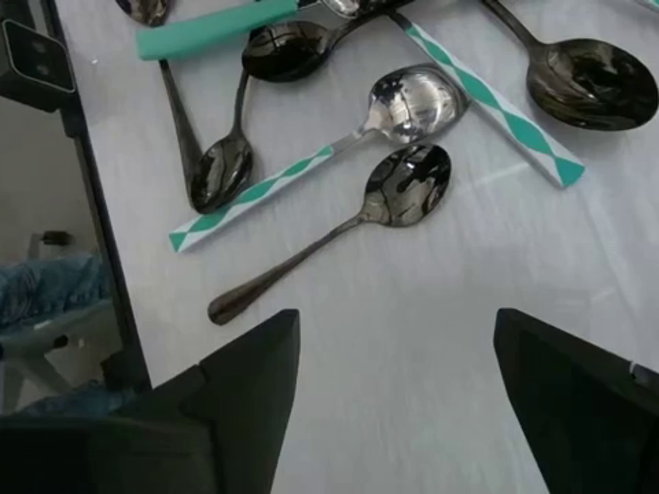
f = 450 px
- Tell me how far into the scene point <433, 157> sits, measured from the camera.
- 228 mm
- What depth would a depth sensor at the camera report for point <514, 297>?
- 227 mm
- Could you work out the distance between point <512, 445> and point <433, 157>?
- 156 mm
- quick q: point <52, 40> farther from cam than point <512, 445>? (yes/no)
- yes
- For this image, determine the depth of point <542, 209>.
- 224 mm
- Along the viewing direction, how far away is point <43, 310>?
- 898 mm
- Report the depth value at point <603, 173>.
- 215 mm
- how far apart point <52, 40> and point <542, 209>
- 353 mm
